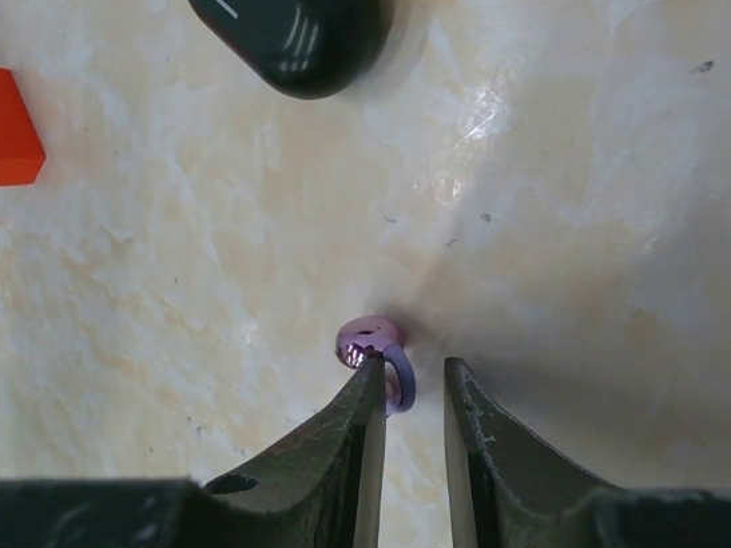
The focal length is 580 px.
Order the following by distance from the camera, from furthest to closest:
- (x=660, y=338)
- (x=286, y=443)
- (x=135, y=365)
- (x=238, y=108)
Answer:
(x=135, y=365) → (x=238, y=108) → (x=660, y=338) → (x=286, y=443)

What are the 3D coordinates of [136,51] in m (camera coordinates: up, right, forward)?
(0.081, -0.083, 0.224)

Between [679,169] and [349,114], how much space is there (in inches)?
3.44

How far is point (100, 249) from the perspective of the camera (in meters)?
0.27

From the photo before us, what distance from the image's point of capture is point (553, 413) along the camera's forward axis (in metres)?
0.13

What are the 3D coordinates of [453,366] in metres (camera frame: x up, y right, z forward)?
(-0.021, 0.020, 0.130)

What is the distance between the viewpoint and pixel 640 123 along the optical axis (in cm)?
11.0

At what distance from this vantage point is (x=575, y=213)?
0.12 meters

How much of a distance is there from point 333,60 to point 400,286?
0.195 feet

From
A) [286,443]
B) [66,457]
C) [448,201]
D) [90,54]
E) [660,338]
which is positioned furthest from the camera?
[66,457]

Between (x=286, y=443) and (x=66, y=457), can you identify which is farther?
(x=66, y=457)

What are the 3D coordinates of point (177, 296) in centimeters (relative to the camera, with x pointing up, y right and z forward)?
(-0.9, -7.2, 23.4)

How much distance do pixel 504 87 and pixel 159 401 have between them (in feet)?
0.66

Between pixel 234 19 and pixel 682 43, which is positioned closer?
pixel 682 43

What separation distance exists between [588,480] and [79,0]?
26.1cm

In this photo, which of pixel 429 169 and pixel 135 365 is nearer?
pixel 429 169

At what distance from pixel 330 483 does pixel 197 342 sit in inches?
6.68

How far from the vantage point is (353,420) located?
0.10m

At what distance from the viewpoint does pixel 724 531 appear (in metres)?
0.03

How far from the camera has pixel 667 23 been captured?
0.10 m

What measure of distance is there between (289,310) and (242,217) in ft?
0.12

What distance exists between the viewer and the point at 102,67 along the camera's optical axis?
242 mm

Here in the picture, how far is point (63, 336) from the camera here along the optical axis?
12.33 inches
